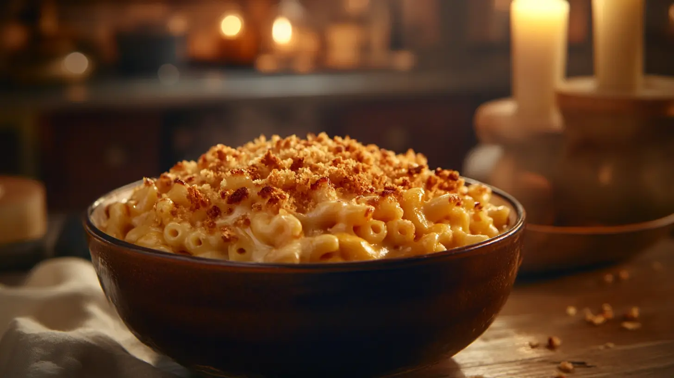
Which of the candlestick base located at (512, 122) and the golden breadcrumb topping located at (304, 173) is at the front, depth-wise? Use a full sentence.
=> Depth-wise, of the candlestick base located at (512, 122) and the golden breadcrumb topping located at (304, 173), the nearer is the golden breadcrumb topping.
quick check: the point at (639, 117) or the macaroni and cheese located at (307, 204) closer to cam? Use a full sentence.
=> Of the point at (639, 117) and the macaroni and cheese located at (307, 204), the one in front from the camera's view is the macaroni and cheese located at (307, 204).
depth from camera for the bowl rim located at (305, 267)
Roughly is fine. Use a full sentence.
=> In this image, the depth of the bowl rim located at (305, 267) is roughly 40 cm.
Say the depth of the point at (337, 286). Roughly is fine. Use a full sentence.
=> Seen from the camera, the point at (337, 286) lies at a depth of 40 cm.
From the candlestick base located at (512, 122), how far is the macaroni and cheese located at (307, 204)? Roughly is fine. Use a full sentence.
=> Measured point to point, the candlestick base located at (512, 122) and the macaroni and cheese located at (307, 204) are 21 cm apart.
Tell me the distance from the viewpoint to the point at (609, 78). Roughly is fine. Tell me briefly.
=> The point at (609, 78) is at a depth of 59 cm.
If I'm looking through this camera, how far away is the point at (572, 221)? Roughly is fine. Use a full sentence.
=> The camera sees the point at (572, 221) at a depth of 59 cm.
